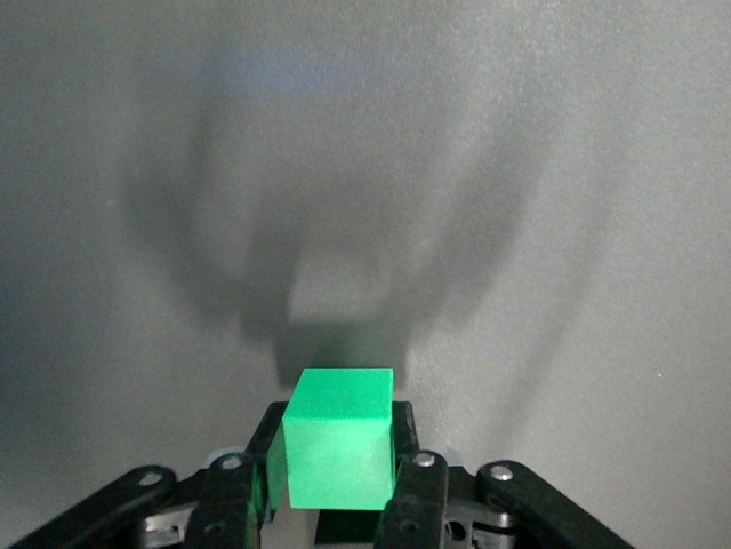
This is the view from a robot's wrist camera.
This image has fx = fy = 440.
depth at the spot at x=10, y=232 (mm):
166
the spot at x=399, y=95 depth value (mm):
149
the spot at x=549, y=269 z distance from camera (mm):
165
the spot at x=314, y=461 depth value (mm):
142
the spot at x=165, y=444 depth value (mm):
191
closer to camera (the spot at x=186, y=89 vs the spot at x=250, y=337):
spot at x=186, y=89
